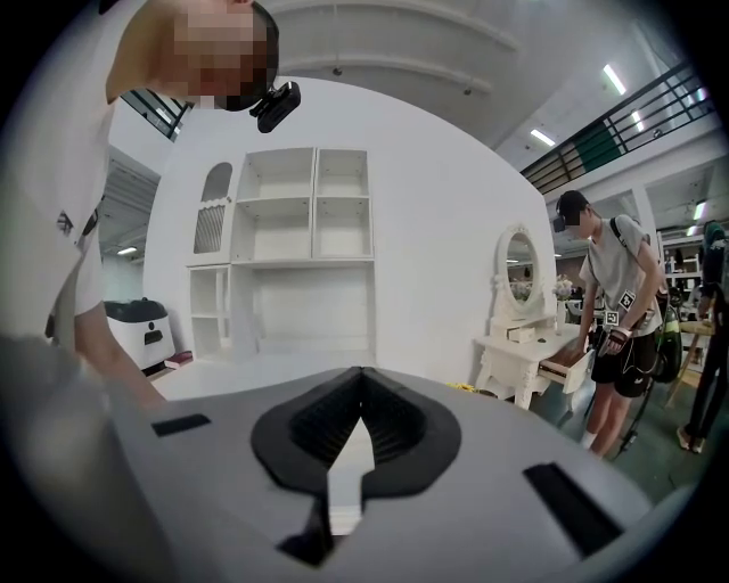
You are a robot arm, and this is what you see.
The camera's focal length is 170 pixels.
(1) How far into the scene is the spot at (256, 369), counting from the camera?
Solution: about 70.3cm
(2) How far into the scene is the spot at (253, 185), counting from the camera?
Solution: about 84.0cm
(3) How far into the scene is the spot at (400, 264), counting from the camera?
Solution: about 102.8cm
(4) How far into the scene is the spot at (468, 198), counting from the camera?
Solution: about 109.1cm
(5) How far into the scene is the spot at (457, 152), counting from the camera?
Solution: about 110.0cm
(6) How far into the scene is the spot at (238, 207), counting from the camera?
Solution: about 72.0cm
